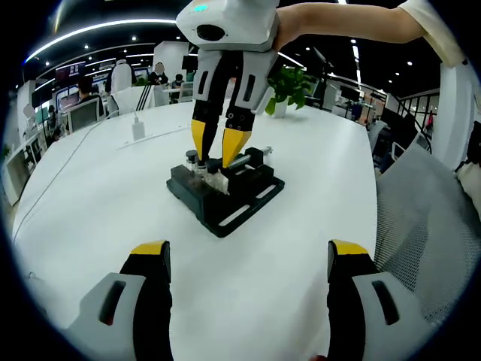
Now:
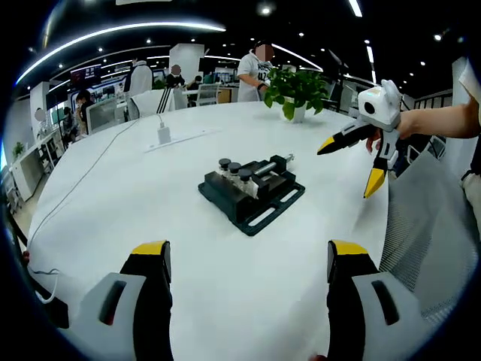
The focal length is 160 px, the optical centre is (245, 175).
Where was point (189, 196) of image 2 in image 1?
[158, 194]
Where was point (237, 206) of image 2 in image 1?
[204, 203]
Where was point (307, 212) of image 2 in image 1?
[286, 209]
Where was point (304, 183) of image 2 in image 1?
[284, 178]
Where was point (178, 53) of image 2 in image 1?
[162, 51]
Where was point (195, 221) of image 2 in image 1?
[161, 221]
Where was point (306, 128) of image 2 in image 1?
[287, 123]
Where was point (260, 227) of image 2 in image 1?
[232, 227]
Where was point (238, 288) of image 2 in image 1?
[207, 298]
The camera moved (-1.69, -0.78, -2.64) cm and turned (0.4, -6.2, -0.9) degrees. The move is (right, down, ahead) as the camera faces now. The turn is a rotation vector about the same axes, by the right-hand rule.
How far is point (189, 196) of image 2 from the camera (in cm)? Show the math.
Match in image 1: (158, 194)
Lens distortion: too large to triangulate
Depth ≈ 25.9 cm
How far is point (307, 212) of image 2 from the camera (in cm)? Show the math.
Match in image 1: (286, 209)
Lens distortion: small
Without the rotation = (286, 209) rotated by (-0.4, 6.2, 0.9) degrees = (305, 212)
Parallax in x = 305 − 307 = -2 px, too small to triangulate
Depth ≈ 24.3 cm
